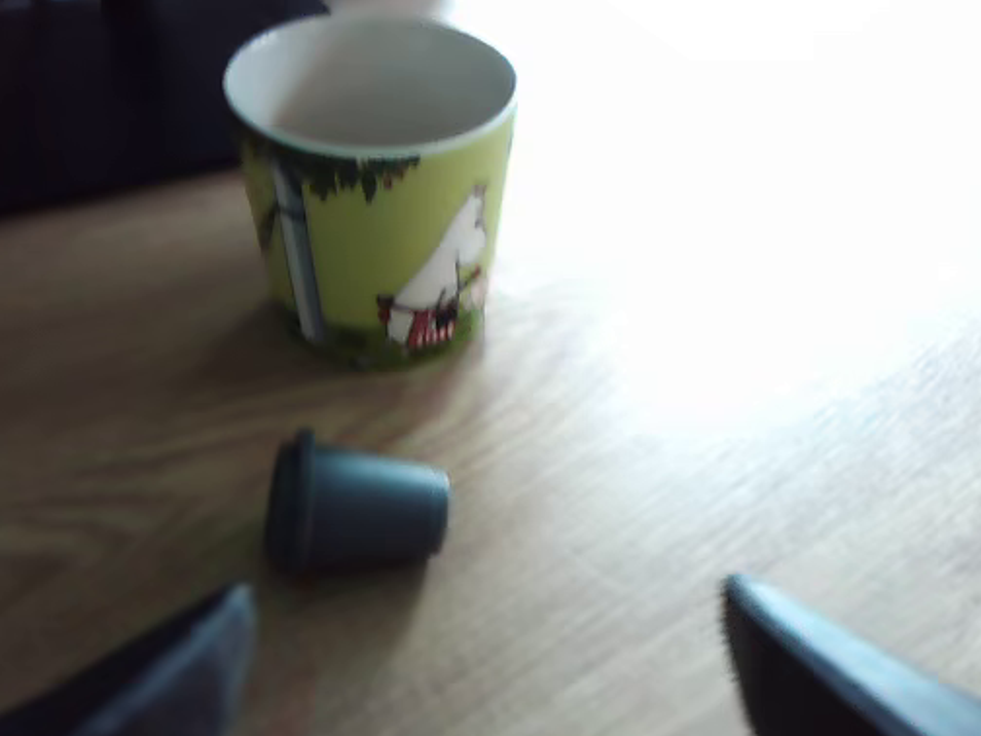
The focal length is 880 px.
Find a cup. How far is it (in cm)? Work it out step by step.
Pixel: (376, 119)
Opposite edges: (369, 16), (369, 367)
Size in the image = 367 - 16 = 351 px
Real size ≈ 10.8 cm
Depth = focal length × real size / size in the image = 880 × 10.8 / 351 = 27.1 cm
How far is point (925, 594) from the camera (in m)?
0.223
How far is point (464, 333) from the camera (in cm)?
28.3
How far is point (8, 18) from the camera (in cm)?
42.9
